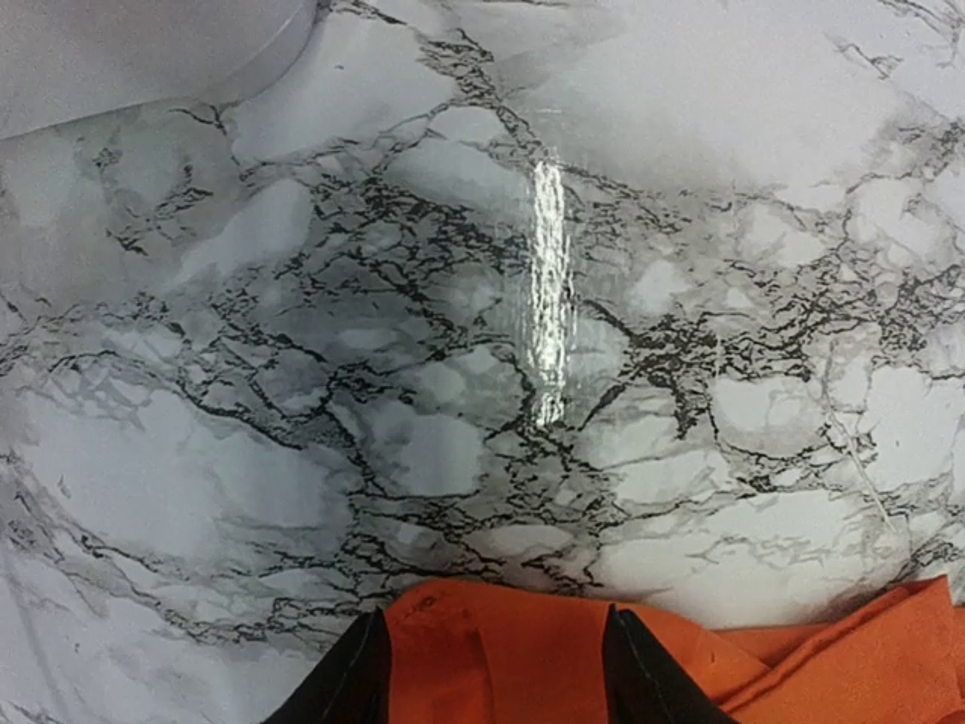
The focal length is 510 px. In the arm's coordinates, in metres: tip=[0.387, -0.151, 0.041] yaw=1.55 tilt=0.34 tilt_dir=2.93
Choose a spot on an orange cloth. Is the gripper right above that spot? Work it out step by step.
Orange cloth: at (484, 655)
Spot straight below the gripper: (488, 564)
Error right in the image ≈ -0.002 m
Error up in the image ≈ -0.021 m
Image right, in the arm's axes = (cos(yaw), sin(yaw)) = (cos(1.55), sin(1.55)) = (0.021, 1.000)
Image up, in the arm's axes = (-sin(yaw), cos(yaw)) = (-1.000, 0.021)
Move = error right * image right + error up * image up = -0.002 * (0.021, 1.000) + (-0.021) * (-1.000, 0.021) = (0.021, -0.002) m
New position = tip + move = (0.387, -0.151) + (0.021, -0.002) = (0.408, -0.153) m
Distance to move = sqrt(0.021^2 + (-0.002)^2) = 0.021 m
Lined up (within 0.02 m)? 0.021 >= 0.02, so no
